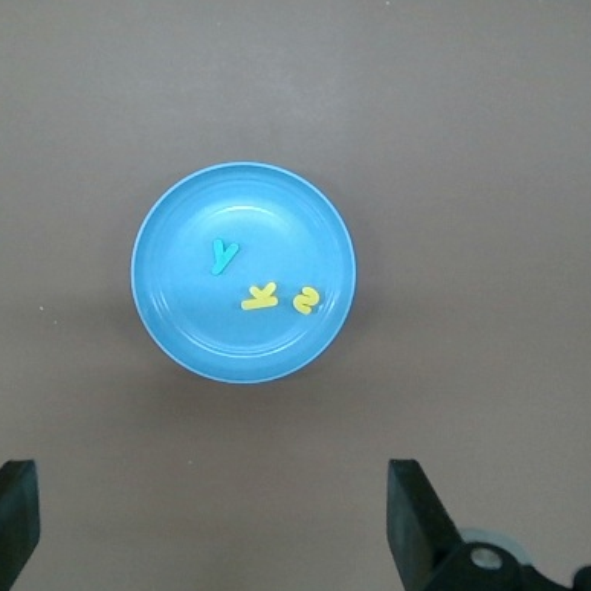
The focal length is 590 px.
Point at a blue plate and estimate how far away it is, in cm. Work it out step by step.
Pixel: (242, 254)
Edges: (132, 272), (355, 272)
Size in the image = 355 - 132 = 223 px
Real size ≈ 19.6 cm
Distance = focal length · real size / size in the image = 590 · 19.6 / 223 = 51.9 cm
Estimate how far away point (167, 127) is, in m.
0.528
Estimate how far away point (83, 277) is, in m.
0.542
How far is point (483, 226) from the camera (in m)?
0.544
